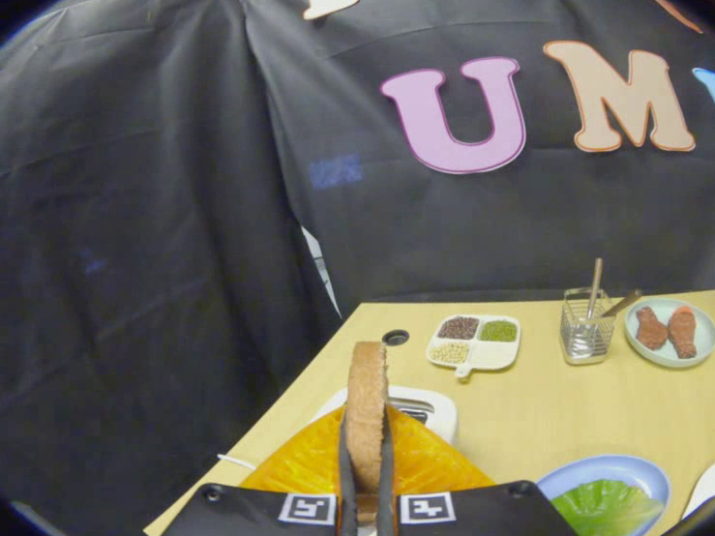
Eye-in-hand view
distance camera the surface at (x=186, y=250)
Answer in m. 0.600 m, roughly.
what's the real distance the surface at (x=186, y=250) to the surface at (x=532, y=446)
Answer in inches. 28.4 in or so.
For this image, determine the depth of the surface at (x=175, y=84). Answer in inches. About 21.4 in from the camera.
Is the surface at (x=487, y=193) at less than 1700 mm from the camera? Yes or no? Yes.
